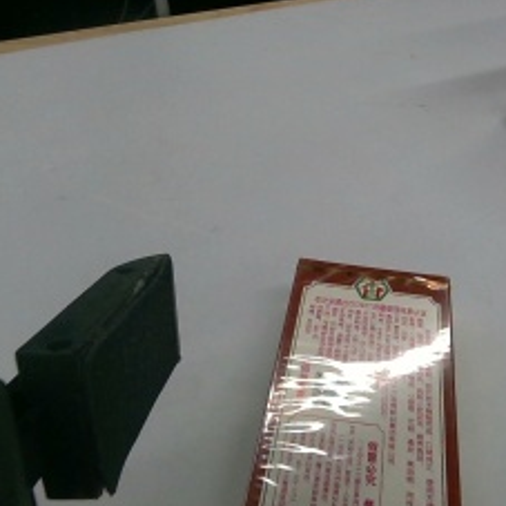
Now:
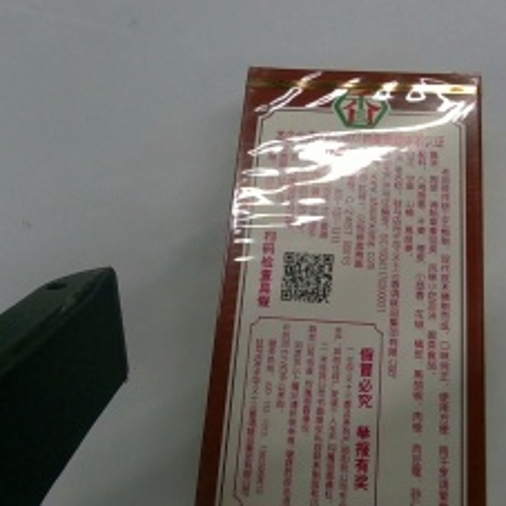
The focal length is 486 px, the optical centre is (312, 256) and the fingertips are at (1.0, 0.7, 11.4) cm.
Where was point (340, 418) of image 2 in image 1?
[352, 491]
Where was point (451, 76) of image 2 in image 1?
[431, 276]
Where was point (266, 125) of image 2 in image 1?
[308, 293]
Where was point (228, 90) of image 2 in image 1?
[277, 275]
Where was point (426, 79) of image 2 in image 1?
[415, 276]
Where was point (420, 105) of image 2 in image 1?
[410, 290]
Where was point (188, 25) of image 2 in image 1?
[254, 233]
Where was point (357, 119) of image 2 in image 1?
[369, 294]
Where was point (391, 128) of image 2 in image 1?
[391, 302]
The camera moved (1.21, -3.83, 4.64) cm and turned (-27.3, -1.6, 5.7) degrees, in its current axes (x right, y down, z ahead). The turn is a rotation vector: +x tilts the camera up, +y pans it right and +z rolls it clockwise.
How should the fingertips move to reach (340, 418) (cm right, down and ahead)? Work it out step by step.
In image 1: (352, 491)
Lens distortion: small
Without the rotation = (352, 491) rotated by (27.3, 1.6, -5.7) degrees = (371, 239)
Shift in y = 239 - 418 = -179 px
Pixels from centre = 239 - 256 = -17 px
Depth = (focal length * move down - pixels from centre * move ahead) / shift = (486 * (-3.83) - (-17) * 4.64) / (-179) = (-1861.38 - (-78.88)) / (-179) = -1782.5 / (-179) = 10.0 cm
Right of the camera = (x - centre x) * depth / focal length = (340 - 312) * 10.0 / 486 = 0.6 cm
Down from the camera = (y - centre y) * depth / focal length = (418 - 256) * 10.0 / 486 = 3.3 cm
From the fingertips = (right, down, depth) - fingertips = (0.6, 3.3, 10.0) - (1.0, 0.7, 11.4) = (-0.4, 2.6, -1.4) cm
Would the fingertips close on that exact spot? no
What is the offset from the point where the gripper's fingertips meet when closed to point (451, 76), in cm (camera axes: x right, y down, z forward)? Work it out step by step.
In image 1: (431, 276)
Lens distortion: small
Without the rotation = (431, 276) rotated by (27.3, 1.6, -5.7) degrees = (449, 15)
Shift in y = 15 - 76 = -61 px
Pixels from centre = 15 - 256 = -241 px
Depth = (focal length * move down - pixels from centre * move ahead) / shift = (486 * (-3.83) - (-241) * 4.64) / (-61) = (-1861.38 - (-1118.24)) / (-61) = -743.14 / (-61) = 12.2 cm
Right of the camera = (x - centre x) * depth / focal length = (451 - 312) * 12.2 / 486 = 3.5 cm
Down from the camera = (y - centre y) * depth / focal length = (76 - 256) * 12.2 / 486 = -4.5 cm
From the fingertips = (right, down, depth) - fingertips = (3.5, -4.5, 12.2) - (1.0, 0.7, 11.4) = (2.5, -5.2, 0.8) cm
Would the fingertips close on that exact spot? no
